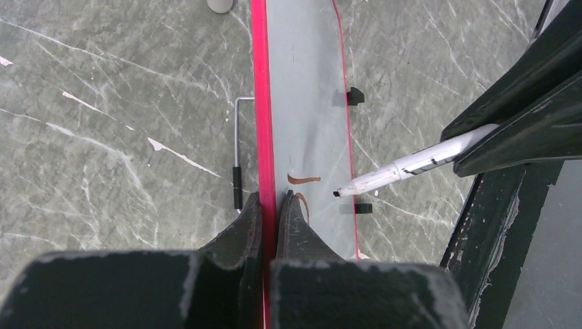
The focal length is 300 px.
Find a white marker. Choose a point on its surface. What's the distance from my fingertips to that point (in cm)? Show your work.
Where the fingertips would meet: at (278, 201), depth ≈ 14.9 cm
White marker: at (439, 154), depth ≈ 13.2 cm
Ahead = object depth - fingertip depth = 13.2 - 14.9 = -1.7 cm
Right of the fingertips ≈ 7.3 cm
Down from the fingertips ≈ -2.3 cm
Total distance = √(ahead² + right² + down²) = √((-1.7)² + 7.3² + (-2.3)²) = 7.8 cm
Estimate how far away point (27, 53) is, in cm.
34.8
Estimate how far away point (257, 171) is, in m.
0.387
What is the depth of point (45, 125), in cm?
34.3
